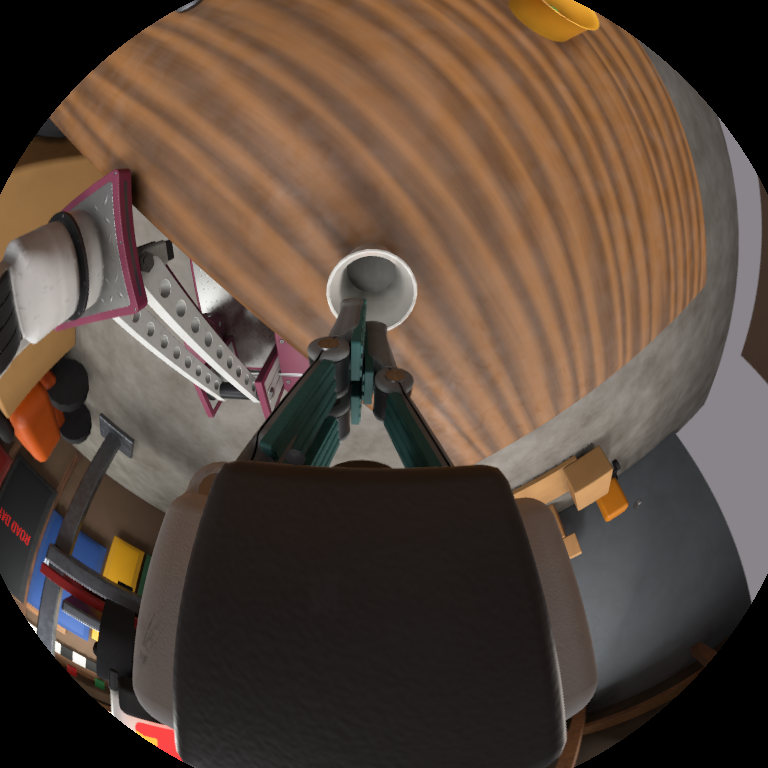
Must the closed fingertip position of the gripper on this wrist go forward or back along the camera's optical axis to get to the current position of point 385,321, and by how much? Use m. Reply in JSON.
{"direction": "forward", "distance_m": 0.100}

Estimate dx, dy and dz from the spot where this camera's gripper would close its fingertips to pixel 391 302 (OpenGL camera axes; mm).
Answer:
(18, 63, -118)

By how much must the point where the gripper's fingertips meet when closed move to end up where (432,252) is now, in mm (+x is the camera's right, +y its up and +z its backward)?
(67, 134, -137)

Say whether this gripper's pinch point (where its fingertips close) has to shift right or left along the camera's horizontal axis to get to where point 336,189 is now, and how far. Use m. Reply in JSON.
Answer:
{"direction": "left", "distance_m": 0.040}

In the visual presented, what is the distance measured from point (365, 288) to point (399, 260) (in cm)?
10.8

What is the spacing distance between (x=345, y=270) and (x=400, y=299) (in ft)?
0.261

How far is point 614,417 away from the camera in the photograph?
190.6cm

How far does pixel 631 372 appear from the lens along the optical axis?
5.042ft

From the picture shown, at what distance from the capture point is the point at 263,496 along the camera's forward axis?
0.064 ft

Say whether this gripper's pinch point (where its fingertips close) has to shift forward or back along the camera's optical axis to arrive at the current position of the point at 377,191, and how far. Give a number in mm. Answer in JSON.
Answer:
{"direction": "forward", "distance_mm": 91}

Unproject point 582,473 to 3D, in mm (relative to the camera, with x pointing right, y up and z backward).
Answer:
(2059, -928, -2011)

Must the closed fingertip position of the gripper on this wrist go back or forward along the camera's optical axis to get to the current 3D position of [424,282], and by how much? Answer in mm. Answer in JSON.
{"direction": "forward", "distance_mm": 160}

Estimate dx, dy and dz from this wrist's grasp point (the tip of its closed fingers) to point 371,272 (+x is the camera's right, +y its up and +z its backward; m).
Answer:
(-0.004, 0.110, -0.147)

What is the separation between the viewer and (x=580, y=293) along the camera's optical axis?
29.6 centimetres

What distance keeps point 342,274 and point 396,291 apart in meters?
0.058

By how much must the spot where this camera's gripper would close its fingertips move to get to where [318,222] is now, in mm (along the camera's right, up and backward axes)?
(-61, 160, -108)

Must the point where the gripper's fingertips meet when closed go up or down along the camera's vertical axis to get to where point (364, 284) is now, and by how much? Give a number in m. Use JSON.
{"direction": "up", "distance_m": 0.099}

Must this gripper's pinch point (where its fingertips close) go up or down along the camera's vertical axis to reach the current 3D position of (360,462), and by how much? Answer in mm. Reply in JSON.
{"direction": "down", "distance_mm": 26}

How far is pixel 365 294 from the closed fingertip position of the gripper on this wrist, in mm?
176

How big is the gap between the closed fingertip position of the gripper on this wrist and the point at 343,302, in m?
0.026
